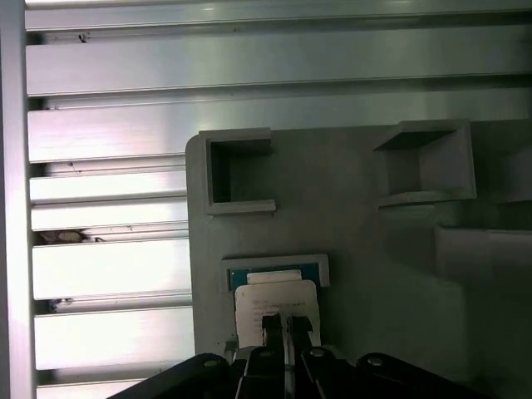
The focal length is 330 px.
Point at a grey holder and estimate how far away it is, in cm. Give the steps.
Location: (424, 155)
Opposite edges: (378, 165), (471, 157)
Span in the image = √((471 − 378)² + (165 − 157)²) = 93 px
True span ≈ 4.9 cm
Distance from the camera = focal length × true span / span in the image = 330 × 4.9 / 93 = 17.4 cm
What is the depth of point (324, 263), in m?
0.175
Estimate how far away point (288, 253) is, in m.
0.185
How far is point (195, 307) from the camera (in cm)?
18.3
